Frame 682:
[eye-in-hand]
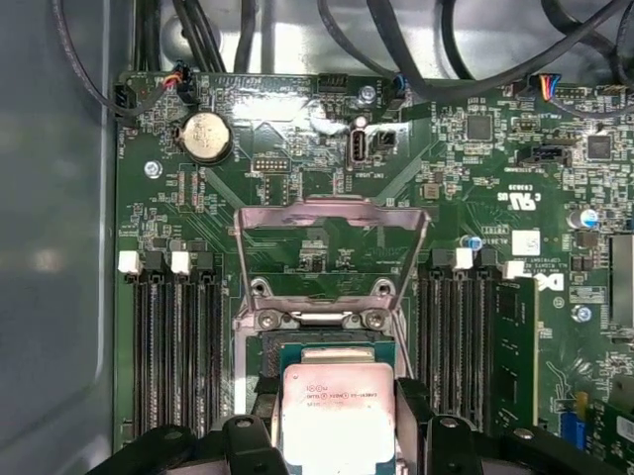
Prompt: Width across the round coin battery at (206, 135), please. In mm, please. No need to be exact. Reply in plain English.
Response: 24 mm wide.

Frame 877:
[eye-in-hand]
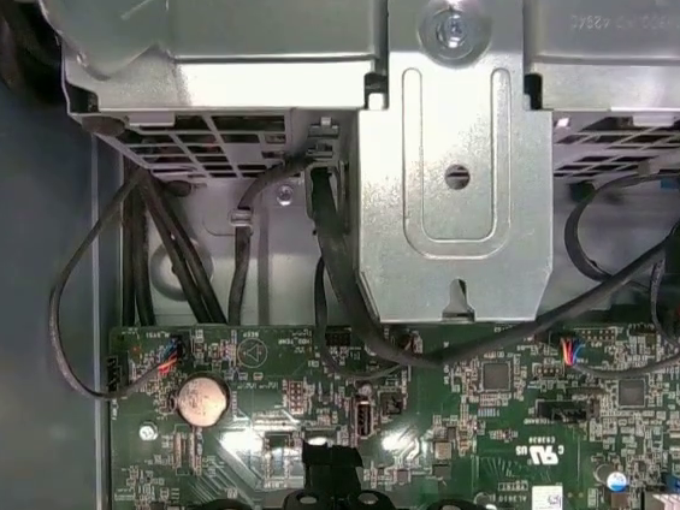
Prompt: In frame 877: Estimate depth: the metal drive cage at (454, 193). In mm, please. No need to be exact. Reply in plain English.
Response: 118 mm.

